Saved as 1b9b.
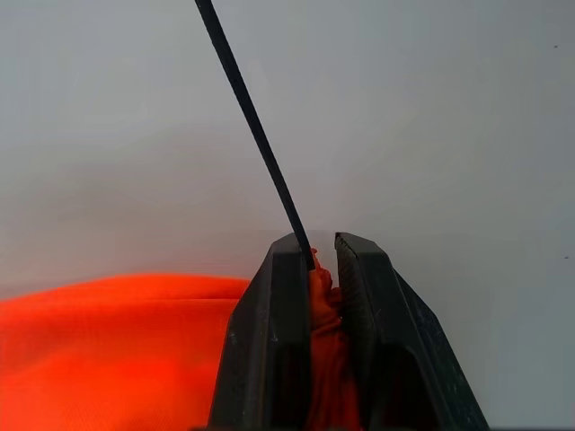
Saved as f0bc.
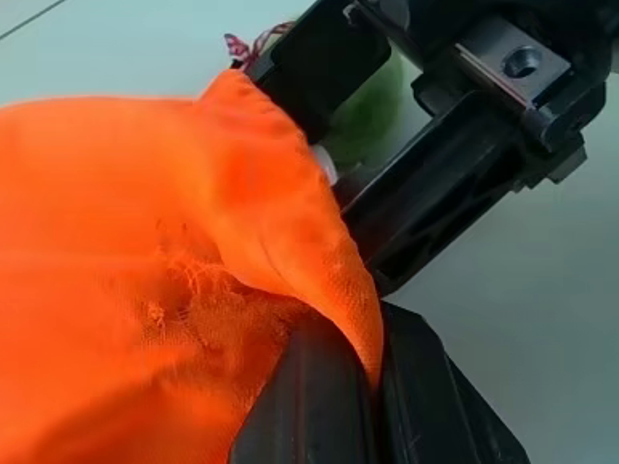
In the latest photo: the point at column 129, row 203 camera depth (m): 0.120
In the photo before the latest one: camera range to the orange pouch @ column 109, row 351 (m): 0.098
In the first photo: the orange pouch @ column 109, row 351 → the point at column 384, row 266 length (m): 0.079
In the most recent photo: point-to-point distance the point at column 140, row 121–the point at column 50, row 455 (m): 0.064
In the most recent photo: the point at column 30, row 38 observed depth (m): 0.272
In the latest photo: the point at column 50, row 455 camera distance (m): 0.101
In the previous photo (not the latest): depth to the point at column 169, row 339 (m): 0.096
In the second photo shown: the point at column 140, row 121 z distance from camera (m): 0.126
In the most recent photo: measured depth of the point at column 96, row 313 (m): 0.110
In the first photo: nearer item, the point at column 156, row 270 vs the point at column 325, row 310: point at column 325, row 310
